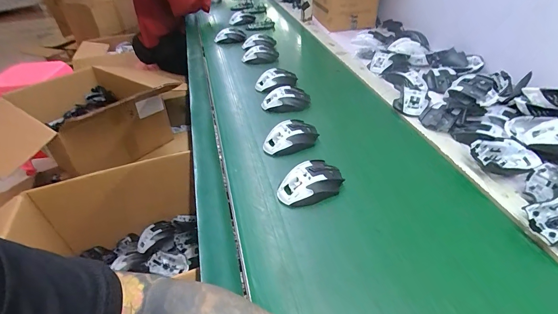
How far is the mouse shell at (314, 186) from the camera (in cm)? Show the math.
Edge pixels: (276, 197), (340, 171)
Physical size ≈ 11.4 cm
Size in pixels = √((340 − 276)² + (197 − 171)²) = 69 px
Focal length ≈ 310 px
Distance from the camera = focal length × physical size / size in pixels = 310 × 11.4 / 69 = 51.2 cm
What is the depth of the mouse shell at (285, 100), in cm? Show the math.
Edge pixels: (260, 104), (310, 100)
Physical size ≈ 12.0 cm
Size in pixels = √((310 − 260)² + (104 − 100)²) = 50 px
Distance from the camera = focal length × physical size / size in pixels = 310 × 12.0 / 50 = 74.4 cm
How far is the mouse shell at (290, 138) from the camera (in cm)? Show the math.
Edge pixels: (262, 146), (316, 129)
Physical size ≈ 11.4 cm
Size in pixels = √((316 − 262)² + (146 − 129)²) = 57 px
Distance from the camera = focal length × physical size / size in pixels = 310 × 11.4 / 57 = 62.0 cm
